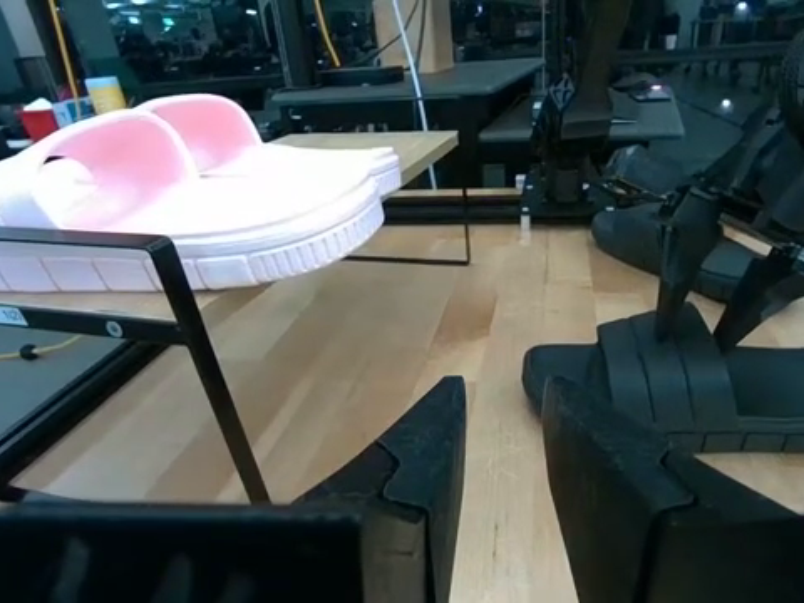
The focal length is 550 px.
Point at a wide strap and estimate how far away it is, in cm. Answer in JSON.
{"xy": [670, 382], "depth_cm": 32.2}
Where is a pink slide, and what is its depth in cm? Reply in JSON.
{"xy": [108, 176], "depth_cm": 27.8}
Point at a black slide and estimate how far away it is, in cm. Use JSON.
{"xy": [751, 399], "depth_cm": 32.8}
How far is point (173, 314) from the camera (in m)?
0.219
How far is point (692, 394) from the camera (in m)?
0.318
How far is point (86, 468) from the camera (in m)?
0.359
